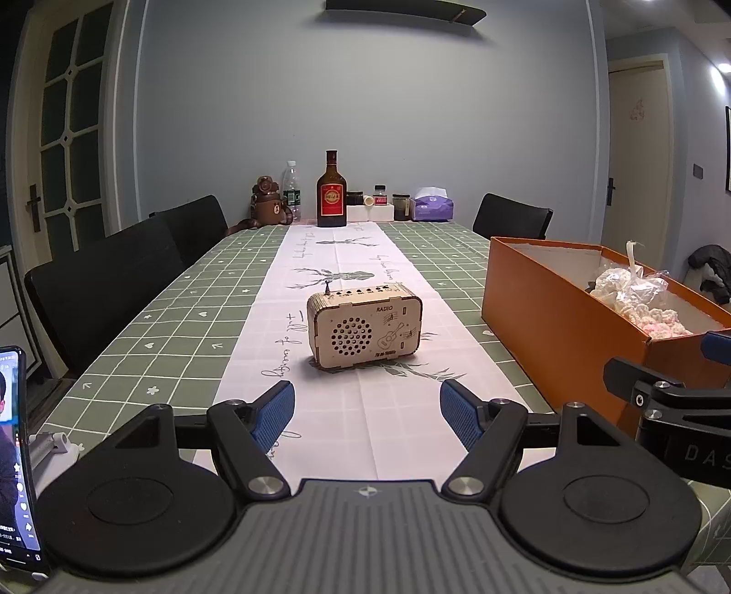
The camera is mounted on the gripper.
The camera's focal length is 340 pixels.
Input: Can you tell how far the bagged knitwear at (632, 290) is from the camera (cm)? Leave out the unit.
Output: 32.1
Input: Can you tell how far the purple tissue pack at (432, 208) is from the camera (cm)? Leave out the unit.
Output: 118.8
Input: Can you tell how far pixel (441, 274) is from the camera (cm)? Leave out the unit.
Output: 65.2
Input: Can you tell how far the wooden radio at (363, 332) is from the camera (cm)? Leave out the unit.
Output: 34.3
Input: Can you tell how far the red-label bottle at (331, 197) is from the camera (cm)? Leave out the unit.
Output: 105.4
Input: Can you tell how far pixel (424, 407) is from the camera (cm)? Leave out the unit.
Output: 29.7
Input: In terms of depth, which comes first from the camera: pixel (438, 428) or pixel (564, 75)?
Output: pixel (438, 428)
